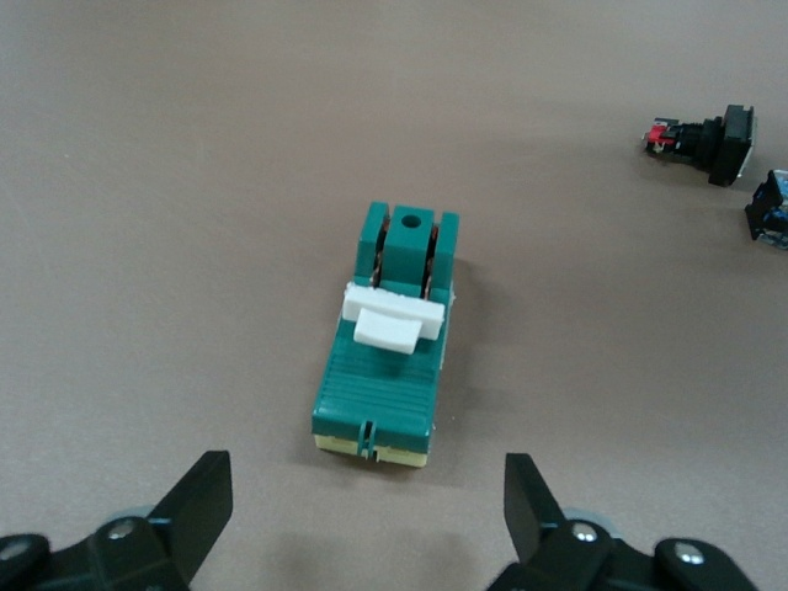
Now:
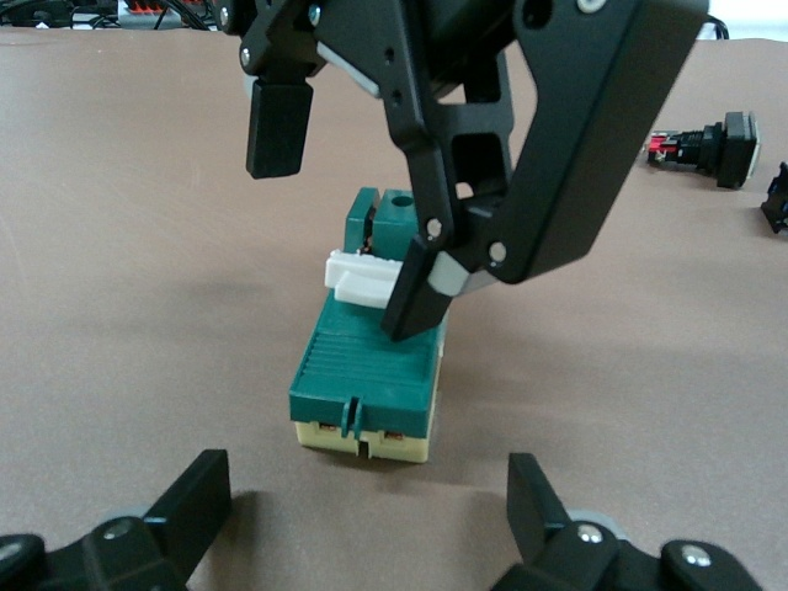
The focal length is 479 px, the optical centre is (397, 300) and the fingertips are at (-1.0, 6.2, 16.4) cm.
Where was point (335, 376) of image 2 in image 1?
[351, 399]
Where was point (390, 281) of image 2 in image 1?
[404, 320]
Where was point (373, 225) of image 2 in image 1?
[384, 246]
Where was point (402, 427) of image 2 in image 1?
[407, 445]
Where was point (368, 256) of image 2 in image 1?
[382, 291]
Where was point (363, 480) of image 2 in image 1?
[371, 481]
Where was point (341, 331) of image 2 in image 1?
[356, 354]
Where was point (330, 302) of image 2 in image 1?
[346, 326]
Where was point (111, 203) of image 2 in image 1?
[117, 180]
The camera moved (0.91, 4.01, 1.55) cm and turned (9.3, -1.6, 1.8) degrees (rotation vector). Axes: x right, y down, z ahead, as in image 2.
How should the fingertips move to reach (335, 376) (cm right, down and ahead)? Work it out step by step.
Match in image 1: (351, 399)
Lens distortion: small
Corrected for the turn = (351, 399) rotated by (-9.3, 1.6, -1.8) degrees = (367, 485)
Parallax in y = 485 - 376 = 109 px
Pixels from centre = 485 - 300 = 185 px
Depth = (focal length × move down - pixels from centre × move ahead) / parallax = (479 × 4.01 - 185 × 1.55) / 109 = (1920.79 - 286.75) / 109 = 1634.04 / 109 = 15.0 cm
Right of the camera = (x - centre x) × depth / focal length = (335 - 397) × 15.0 / 479 = -1.9 cm
Down from the camera = (y - centre y) × depth / focal length = (376 - 300) × 15.0 / 479 = 2.4 cm
From the fingertips = (right, down, depth) - fingertips = (-1.9, 2.4, 15.0) - (-1.0, 6.2, 16.4) = (-0.9, -3.8, -1.4) cm
Is that point where the fingertips would close? no
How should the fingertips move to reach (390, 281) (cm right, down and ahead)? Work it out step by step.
Match in image 1: (404, 320)
Lens distortion: small
Corrected for the turn = (404, 320) rotated by (-9.3, 1.6, -1.8) degrees = (420, 399)
Parallax in y = 399 - 281 = 118 px
Pixels from centre = 399 - 300 = 99 px
Depth = (focal length × move down - pixels from centre × move ahead) / parallax = (479 × 4.01 - 99 × 1.55) / 118 = (1920.79 - 153.45) / 118 = 1767.34 / 118 = 15.0 cm
Right of the camera = (x - centre x) × depth / focal length = (390 - 397) × 15.0 / 479 = -0.2 cm
Down from the camera = (y - centre y) × depth / focal length = (281 - 300) × 15.0 / 479 = -0.6 cm
From the fingertips = (right, down, depth) - fingertips = (-0.2, -0.6, 15.0) - (-1.0, 6.2, 16.4) = (0.8, -6.8, -1.4) cm
Is that point where the fingertips would close? no
